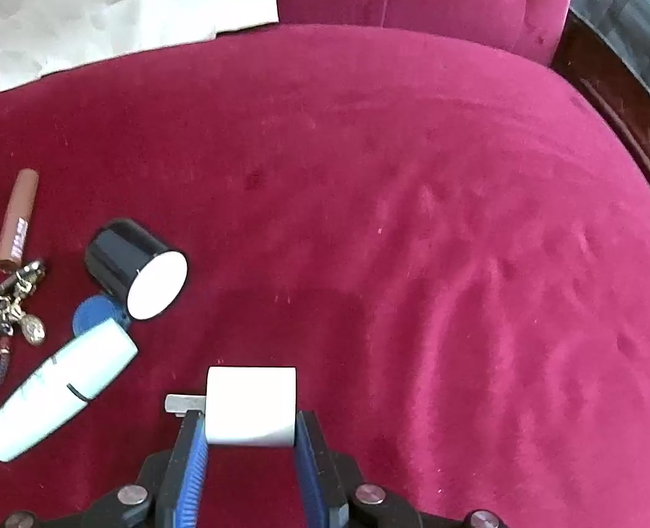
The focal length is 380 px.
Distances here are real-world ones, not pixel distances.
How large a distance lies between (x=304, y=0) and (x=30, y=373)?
40.1cm

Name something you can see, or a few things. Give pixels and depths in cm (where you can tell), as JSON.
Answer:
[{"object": "keychain", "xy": [8, 301], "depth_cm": 15.1}, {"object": "white tube", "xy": [58, 396], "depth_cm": 12.0}, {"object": "brown lipstick tube", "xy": [17, 221], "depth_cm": 16.9}, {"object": "blue disc", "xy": [94, 315]}, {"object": "small white charger block", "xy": [253, 404], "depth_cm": 11.3}]

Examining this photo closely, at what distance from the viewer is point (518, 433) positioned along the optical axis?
0.516 ft

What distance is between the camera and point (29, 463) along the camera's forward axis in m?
0.116

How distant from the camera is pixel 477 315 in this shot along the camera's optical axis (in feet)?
0.607

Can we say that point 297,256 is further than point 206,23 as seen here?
No

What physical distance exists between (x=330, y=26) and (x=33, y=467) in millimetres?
428

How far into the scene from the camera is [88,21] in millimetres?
276

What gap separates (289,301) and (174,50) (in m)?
0.272

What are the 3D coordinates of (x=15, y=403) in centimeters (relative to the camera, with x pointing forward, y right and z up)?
(11.3, -12.8, -5.5)

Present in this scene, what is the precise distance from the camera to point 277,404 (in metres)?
0.114

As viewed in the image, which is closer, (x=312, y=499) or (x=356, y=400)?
(x=312, y=499)

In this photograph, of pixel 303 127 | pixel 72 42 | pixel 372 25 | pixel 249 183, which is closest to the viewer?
pixel 249 183

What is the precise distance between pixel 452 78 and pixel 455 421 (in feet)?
0.930

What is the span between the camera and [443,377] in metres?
0.167

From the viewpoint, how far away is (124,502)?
0.059 m

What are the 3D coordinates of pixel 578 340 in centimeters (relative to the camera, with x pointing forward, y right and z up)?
(18.8, 15.3, -3.7)

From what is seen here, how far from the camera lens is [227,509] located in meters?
0.125
